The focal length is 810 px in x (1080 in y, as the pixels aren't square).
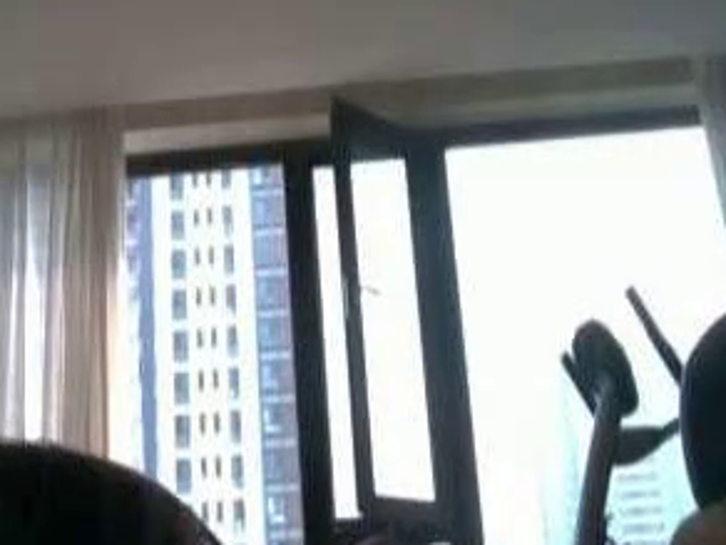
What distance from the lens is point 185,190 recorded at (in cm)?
369.3

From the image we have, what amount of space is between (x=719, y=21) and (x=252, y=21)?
191.4 cm

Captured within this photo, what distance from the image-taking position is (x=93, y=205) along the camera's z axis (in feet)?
11.120

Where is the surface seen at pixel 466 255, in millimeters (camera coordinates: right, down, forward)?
(441, -50, 3816)

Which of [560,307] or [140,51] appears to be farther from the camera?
[560,307]

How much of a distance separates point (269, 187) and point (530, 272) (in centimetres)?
120.1

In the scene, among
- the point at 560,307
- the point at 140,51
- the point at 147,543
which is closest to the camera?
the point at 147,543

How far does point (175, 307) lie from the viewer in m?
3.507

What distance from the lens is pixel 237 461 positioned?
3341mm

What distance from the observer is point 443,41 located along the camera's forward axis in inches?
136.89

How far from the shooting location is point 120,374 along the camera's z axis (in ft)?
10.510

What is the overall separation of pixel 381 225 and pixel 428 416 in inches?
27.10

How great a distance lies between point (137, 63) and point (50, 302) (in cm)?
82.5

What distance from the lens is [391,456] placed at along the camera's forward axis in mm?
3439

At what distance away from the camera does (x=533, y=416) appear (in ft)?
11.827

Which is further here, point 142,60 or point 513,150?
point 513,150

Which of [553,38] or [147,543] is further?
[553,38]

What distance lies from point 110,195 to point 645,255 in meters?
2.375

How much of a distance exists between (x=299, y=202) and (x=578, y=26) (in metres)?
1.245

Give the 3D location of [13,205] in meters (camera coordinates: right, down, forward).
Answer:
(-1.527, -0.234, 3.369)

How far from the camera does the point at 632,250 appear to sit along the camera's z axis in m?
3.920

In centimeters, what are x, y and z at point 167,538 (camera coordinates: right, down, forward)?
(-6.1, 6.2, 24.2)

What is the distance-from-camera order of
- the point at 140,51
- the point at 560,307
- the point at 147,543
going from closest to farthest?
the point at 147,543 → the point at 140,51 → the point at 560,307
